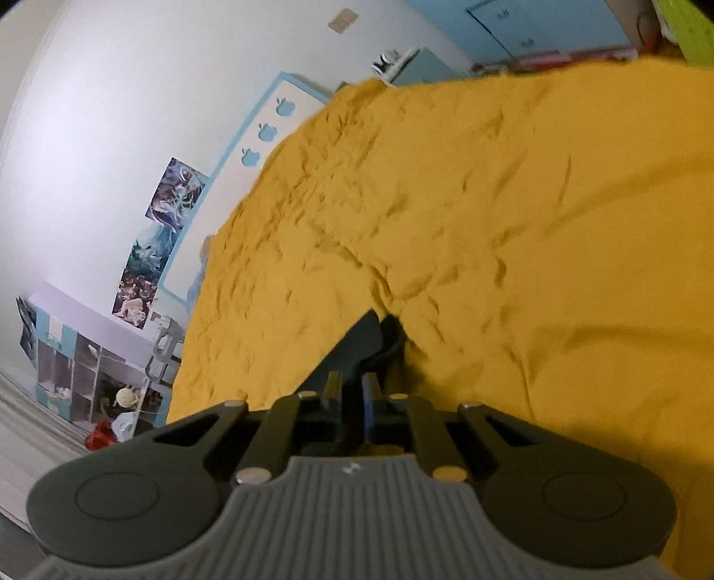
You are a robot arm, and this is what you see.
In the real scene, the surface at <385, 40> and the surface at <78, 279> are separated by 252 cm, point to point.
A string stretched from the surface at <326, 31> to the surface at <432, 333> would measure 190 cm.
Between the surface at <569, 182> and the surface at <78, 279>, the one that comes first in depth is the surface at <569, 182>.
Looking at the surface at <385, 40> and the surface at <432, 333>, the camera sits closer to the surface at <432, 333>.
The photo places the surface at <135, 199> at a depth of 165 cm.
